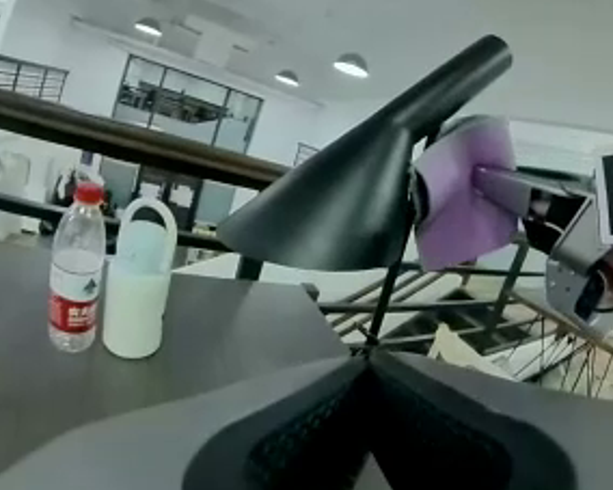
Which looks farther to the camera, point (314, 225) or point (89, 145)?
point (89, 145)

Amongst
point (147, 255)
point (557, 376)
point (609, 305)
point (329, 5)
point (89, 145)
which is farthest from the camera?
point (329, 5)

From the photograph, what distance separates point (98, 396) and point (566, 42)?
3945 mm

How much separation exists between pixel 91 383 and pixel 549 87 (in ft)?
12.127

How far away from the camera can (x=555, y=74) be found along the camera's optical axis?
2.291m

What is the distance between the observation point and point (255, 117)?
6.853m

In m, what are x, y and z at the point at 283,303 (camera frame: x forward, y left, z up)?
(0.722, 0.050, -0.127)

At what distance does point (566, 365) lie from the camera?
2.111 meters

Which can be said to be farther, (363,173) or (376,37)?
(376,37)

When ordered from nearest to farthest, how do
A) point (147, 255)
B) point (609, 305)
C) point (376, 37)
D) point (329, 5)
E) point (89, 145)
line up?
point (609, 305) → point (147, 255) → point (89, 145) → point (329, 5) → point (376, 37)

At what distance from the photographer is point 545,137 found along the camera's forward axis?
3.571 metres

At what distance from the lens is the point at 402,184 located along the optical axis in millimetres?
244

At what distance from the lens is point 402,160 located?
0.241 meters

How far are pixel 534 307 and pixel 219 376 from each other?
1419 mm

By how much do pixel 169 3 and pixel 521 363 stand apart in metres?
6.809

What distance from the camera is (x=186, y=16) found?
4.791 m

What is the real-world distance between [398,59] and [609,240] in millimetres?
5103

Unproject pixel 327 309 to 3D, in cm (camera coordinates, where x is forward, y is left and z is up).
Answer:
(107.5, -6.4, -21.4)

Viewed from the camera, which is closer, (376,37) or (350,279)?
(350,279)

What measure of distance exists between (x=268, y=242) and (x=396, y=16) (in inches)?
180.41

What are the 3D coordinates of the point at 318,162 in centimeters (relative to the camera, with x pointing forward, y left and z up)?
(24.5, -0.8, 6.3)

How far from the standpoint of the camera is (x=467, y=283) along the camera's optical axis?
3.508m

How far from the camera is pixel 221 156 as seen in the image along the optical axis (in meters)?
0.737
